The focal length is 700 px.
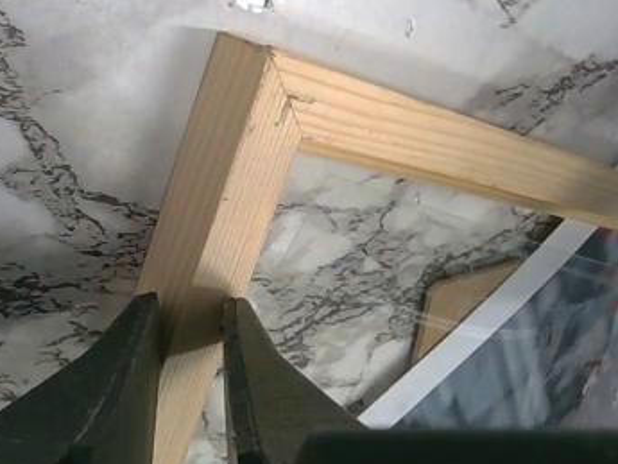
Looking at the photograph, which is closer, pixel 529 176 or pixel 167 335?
pixel 167 335

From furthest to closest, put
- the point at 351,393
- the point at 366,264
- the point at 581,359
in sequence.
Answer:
1. the point at 581,359
2. the point at 351,393
3. the point at 366,264

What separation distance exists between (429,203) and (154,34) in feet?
0.34

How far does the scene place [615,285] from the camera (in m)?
0.29

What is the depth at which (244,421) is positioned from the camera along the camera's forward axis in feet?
0.28

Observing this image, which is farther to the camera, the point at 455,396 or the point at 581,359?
the point at 581,359

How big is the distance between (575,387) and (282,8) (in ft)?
0.75

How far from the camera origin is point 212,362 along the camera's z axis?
0.16m

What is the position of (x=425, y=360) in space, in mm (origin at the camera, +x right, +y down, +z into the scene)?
(37, 41, 231)

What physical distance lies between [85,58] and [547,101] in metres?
0.15

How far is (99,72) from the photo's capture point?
5.21 inches

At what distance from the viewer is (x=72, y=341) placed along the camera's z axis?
153mm

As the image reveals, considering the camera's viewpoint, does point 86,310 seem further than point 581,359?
No

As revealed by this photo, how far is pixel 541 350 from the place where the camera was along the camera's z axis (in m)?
0.28

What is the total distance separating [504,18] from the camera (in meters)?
0.20

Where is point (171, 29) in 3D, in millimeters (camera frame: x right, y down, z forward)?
(-28, -41, 138)

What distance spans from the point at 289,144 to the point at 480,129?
6.4cm

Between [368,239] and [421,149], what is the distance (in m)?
0.03

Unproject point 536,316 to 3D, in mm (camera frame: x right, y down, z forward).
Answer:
(81, 30, 263)

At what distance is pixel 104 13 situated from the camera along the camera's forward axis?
0.13 meters

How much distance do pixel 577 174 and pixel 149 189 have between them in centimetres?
14.3

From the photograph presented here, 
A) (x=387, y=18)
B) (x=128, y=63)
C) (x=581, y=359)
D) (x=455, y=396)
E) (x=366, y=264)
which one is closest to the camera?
(x=128, y=63)

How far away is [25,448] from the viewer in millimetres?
69
